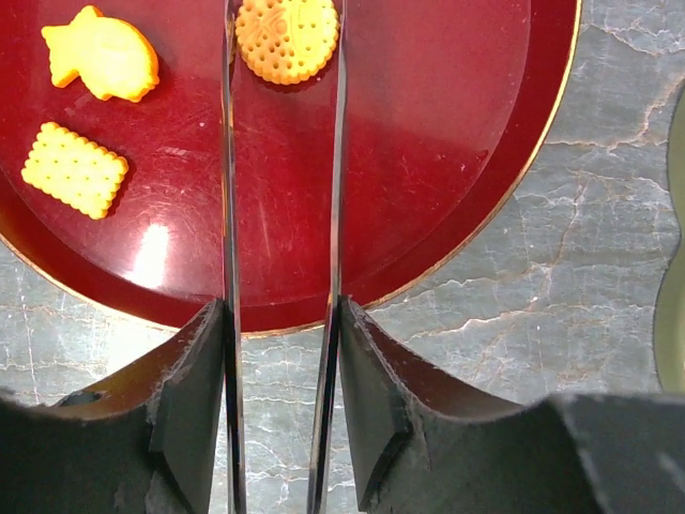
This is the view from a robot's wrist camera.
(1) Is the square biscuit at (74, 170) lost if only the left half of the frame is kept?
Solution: No
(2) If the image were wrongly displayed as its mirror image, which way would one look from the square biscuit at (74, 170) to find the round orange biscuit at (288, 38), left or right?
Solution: Left
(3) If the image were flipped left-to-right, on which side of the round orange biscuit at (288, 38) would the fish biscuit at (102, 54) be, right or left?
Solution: Right
